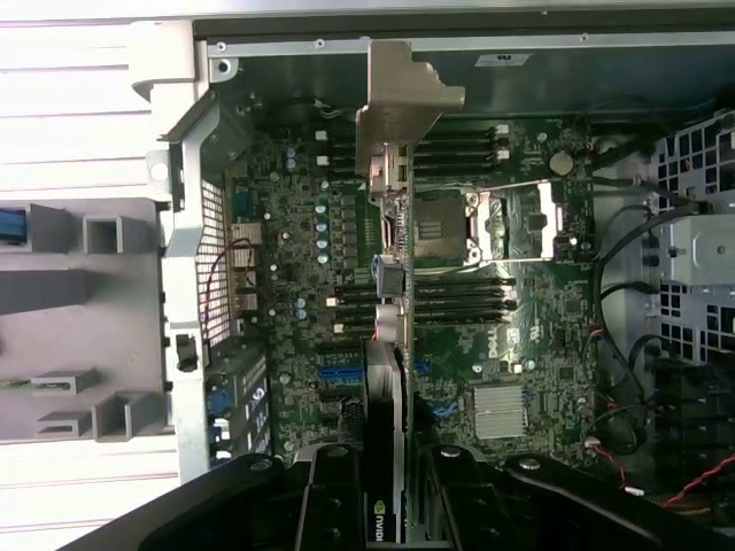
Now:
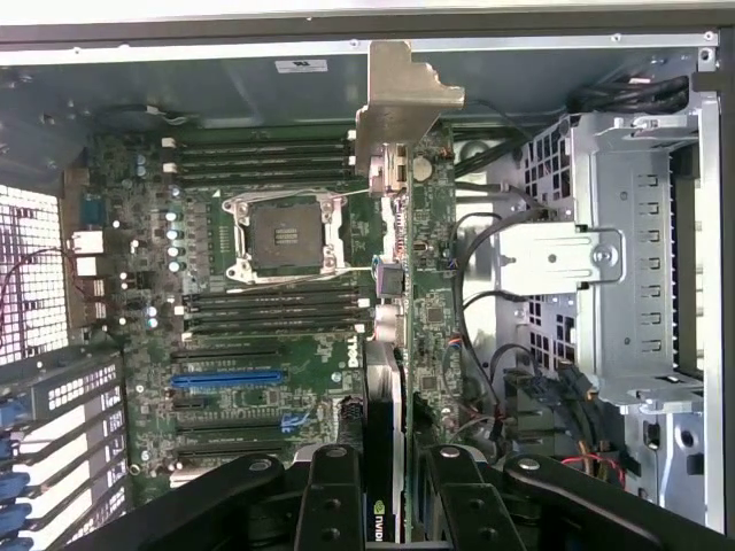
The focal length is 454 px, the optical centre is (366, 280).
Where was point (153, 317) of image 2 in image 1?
[301, 308]
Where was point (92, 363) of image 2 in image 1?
[252, 353]
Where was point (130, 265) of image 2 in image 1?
[276, 257]
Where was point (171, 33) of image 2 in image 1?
[411, 26]
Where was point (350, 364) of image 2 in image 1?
[490, 355]
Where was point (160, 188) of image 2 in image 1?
[306, 181]
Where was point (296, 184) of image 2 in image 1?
[442, 177]
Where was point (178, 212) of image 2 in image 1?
[326, 205]
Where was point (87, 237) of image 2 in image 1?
[246, 228]
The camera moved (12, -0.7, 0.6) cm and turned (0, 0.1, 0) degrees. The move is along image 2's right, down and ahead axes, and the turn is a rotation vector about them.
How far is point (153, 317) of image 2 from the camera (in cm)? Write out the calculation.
Match in image 1: (301, 308)
Lens distortion: small
Corrected for the turn = (301, 308) rotated by (0, -0.1, 0) degrees = (300, 308)
Parallax in x = 300 - 153 = 147 px
Pixels from centre = 300 - 366 = -66 px
Depth = (focal length * move right - pixels from centre * move ahead) / parallax = (454 * 12 - (-66) * 0.6) / 147 = (5448 - (-39.6)) / 147 = 5487.6 / 147 = 37.3 cm
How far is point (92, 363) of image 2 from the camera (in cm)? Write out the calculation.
Match in image 1: (252, 353)
Lens distortion: small
Corrected for the turn = (252, 353) rotated by (0, -0.1, 0) degrees = (251, 353)
Parallax in x = 251 - 92 = 159 px
Pixels from centre = 251 - 366 = -115 px
Depth = (focal length * move right - pixels from centre * move ahead) / parallax = (454 * 12 - (-115) * 0.6) / 159 = (5448 - (-69)) / 159 = 5517 / 159 = 34.7 cm
